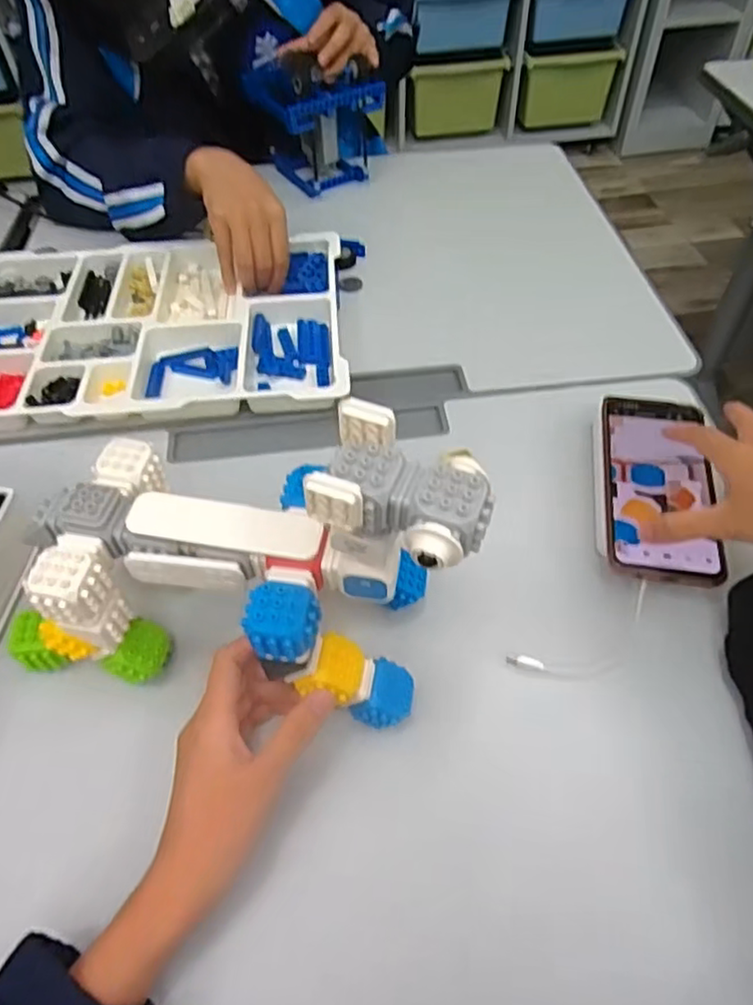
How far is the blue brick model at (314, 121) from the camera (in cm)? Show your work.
Opposite edges: (245, 90), (386, 90)
Real size across the line of sight ≈ 17.5 cm
Size in pixels = 386 − 245 = 141 px
Focal length ≈ 660 px
Distance = focal length × real size / size in pixels = 660 × 17.5 / 141 = 81.9 cm
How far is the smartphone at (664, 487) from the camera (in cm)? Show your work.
Opposite edges: (660, 401), (660, 580)
Real size across the line of sight ≈ 13.1 cm
Size in pixels = 580 − 401 = 179 px
Distance = focal length × real size / size in pixels = 660 × 13.1 / 179 = 48.3 cm
